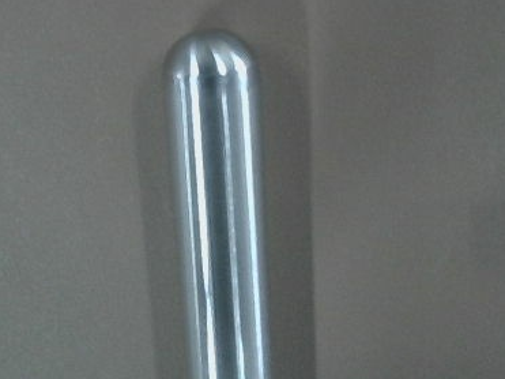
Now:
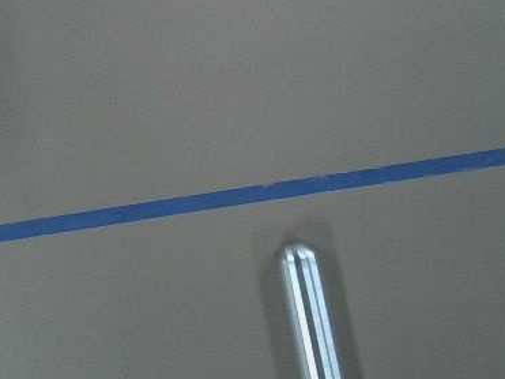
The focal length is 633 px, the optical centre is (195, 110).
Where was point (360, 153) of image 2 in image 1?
out of view
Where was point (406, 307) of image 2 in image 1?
[431, 192]
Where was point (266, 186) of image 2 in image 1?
out of view
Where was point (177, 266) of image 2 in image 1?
out of view
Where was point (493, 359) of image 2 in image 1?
out of view
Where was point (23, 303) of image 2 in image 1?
out of view
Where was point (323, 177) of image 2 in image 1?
out of view
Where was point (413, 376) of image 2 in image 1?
[414, 315]
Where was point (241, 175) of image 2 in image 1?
out of view
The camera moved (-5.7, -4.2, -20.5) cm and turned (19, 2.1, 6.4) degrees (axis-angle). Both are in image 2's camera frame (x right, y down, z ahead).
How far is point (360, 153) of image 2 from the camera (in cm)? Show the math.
Same point in image 1: out of view, so can't triangulate
Depth ≈ 37.0 cm
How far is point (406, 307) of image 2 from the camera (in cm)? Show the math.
Same point in image 1: (431, 192)
Lens distortion: small
Corrected for the turn = (431, 192) rotated by (-19, -2.1, -6.4) degrees = (447, 391)
Shift in y = 391 - 307 = 84 px
Pixels from centre = 391 - 110 = 281 px
Depth = (focal length × move down - pixels from centre × move ahead) / shift = (633 × (-4.2) - 281 × (-20.5)) / 84 = (-2658.6 - (-5760.5)) / 84 = 3101.9 / 84 = 36.9 cm
